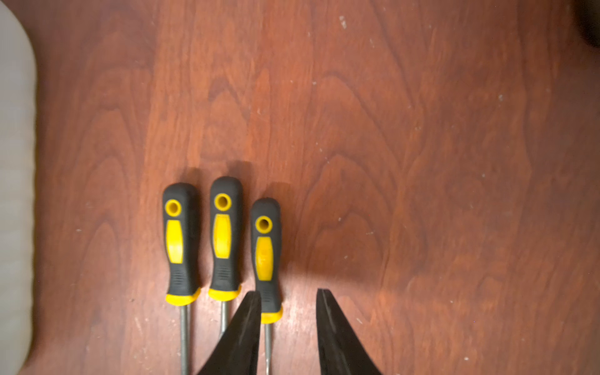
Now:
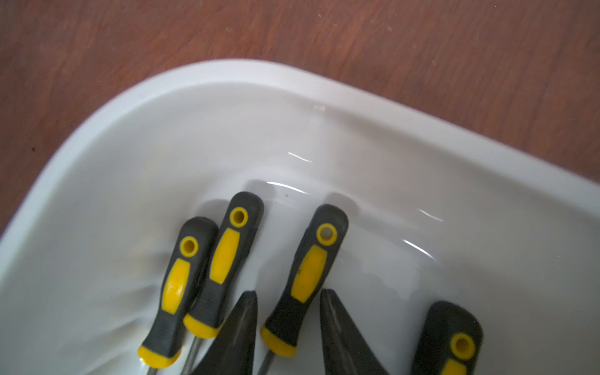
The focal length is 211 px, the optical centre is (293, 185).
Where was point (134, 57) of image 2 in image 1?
out of view
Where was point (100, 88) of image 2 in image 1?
out of view
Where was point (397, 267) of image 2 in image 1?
out of view
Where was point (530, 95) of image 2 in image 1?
out of view
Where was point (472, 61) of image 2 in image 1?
out of view
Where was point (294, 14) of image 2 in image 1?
out of view
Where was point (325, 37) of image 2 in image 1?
out of view
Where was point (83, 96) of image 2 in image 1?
out of view
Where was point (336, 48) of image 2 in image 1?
out of view
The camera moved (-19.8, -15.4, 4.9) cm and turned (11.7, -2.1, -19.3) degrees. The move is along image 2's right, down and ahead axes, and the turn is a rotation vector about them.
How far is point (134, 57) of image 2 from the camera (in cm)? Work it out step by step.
Match in image 1: out of view, so can't triangulate
Depth by eye ≈ 12.7 cm
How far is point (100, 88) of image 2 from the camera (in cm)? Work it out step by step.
Match in image 1: out of view, so can't triangulate
Depth by eye ≈ 12.5 cm
